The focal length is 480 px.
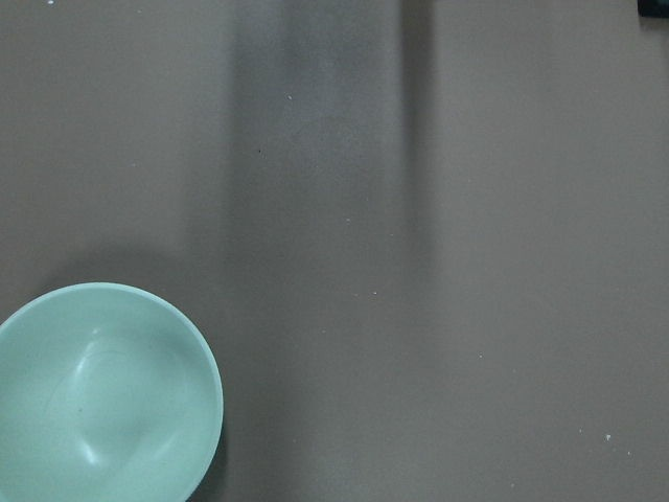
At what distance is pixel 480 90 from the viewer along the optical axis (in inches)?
13.63

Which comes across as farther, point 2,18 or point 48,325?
point 2,18

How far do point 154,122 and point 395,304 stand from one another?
20.7 centimetres

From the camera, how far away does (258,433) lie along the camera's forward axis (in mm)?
311

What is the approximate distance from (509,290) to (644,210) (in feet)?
0.378

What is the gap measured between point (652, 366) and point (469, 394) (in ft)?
0.424

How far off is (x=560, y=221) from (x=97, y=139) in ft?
1.065

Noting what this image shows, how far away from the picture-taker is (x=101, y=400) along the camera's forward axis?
0.302 metres

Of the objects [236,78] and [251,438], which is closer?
[251,438]

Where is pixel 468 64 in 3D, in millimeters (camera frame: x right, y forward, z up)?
(97, 348, 134)

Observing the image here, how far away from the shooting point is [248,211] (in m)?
0.327

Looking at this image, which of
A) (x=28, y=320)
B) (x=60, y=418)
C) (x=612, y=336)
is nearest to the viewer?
(x=28, y=320)

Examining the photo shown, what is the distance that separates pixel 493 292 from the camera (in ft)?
1.080

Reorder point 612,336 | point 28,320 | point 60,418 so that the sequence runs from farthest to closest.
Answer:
point 612,336 → point 60,418 → point 28,320

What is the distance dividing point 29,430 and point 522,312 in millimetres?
317

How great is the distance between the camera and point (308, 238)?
1.074 ft

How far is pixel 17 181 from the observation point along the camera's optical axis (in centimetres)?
32.2

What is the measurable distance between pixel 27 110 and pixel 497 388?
36.9 centimetres

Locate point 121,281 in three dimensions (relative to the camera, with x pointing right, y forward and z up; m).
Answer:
(-0.140, 0.318, -0.021)

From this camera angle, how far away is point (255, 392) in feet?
1.029

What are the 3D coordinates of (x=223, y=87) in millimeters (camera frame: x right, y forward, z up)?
(-78, 337, 113)

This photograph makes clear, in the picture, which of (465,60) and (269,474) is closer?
(269,474)

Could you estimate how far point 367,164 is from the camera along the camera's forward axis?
0.336 meters
